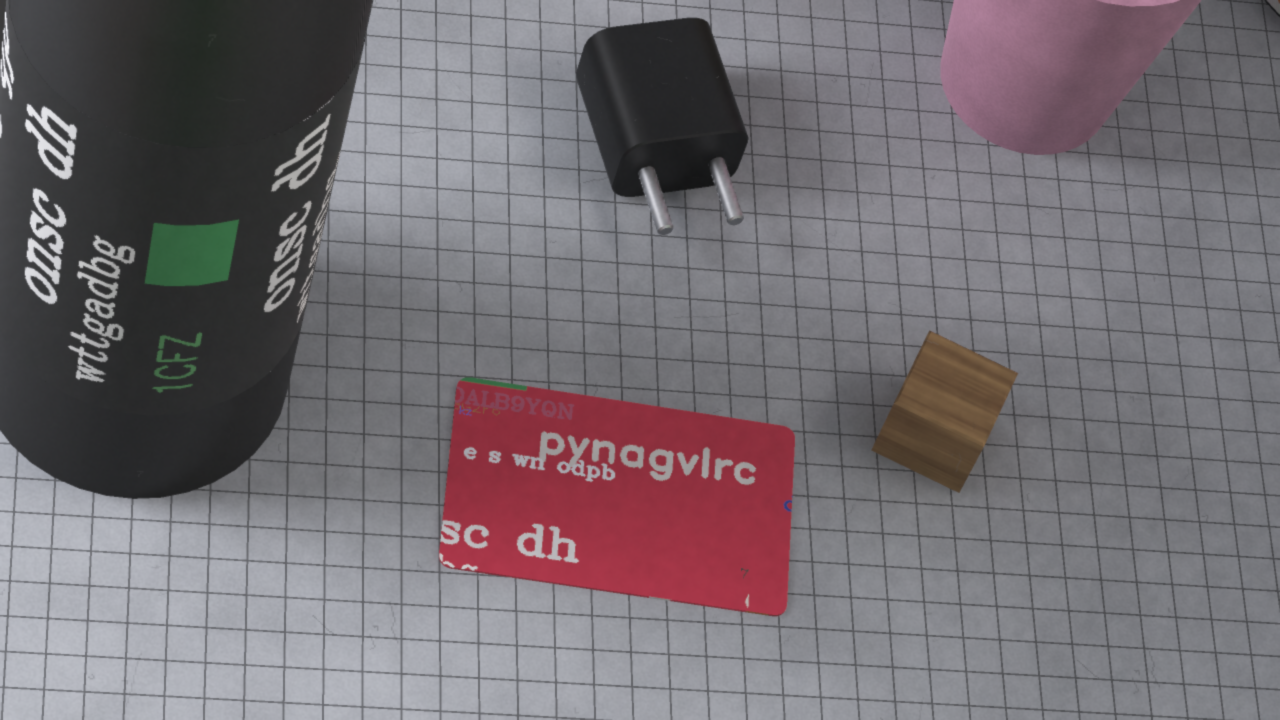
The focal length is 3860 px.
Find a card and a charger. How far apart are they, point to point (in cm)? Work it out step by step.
Card: at (618, 497), depth ≈ 94.8 cm
Charger: at (663, 112), depth ≈ 98.0 cm
Offset across the image ≈ 9.7 cm
Depth offset = 98.0 − 94.8 = 3.2 cm
Distance = √(offset across the image² + depth offset²) = √(9.7² + 3.2²) = 10.2 cm
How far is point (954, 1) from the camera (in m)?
1.01
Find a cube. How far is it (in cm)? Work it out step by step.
Pixel: (944, 411)
Edges: (916, 471), (973, 352)
Size in pixels = √((973 − 916)² + (471 − 352)²) = 132 px
Real size ≈ 3.3 cm
Depth = focal length × real size / size in pixels = 3860 × 3.3 / 132 = 96.5 cm
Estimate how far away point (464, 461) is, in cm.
94.5
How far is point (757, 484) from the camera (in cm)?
95.7
